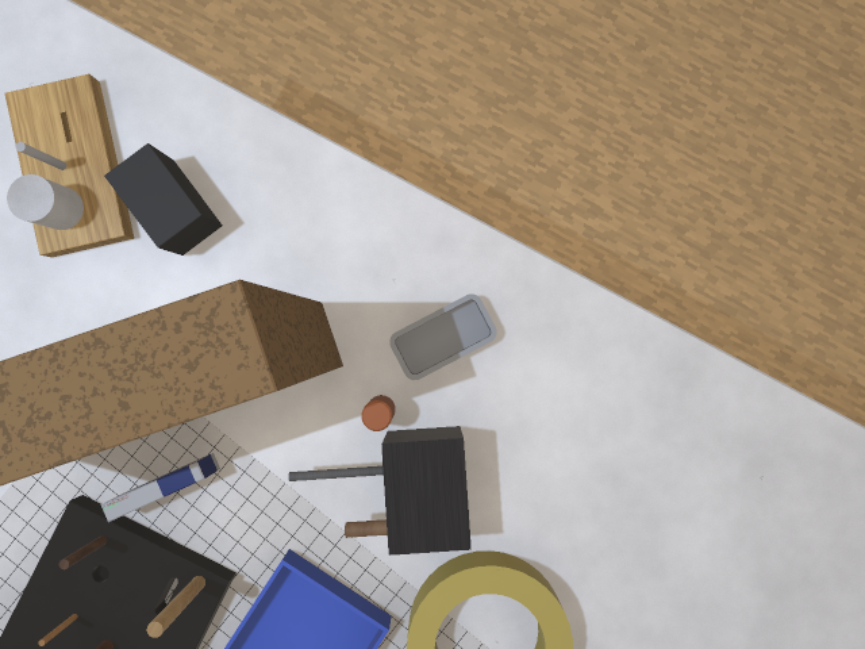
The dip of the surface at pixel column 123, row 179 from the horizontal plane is 0 deg.
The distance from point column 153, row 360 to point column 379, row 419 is 0.16 metres.
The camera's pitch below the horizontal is 89 deg.
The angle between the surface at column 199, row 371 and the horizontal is 0 deg.
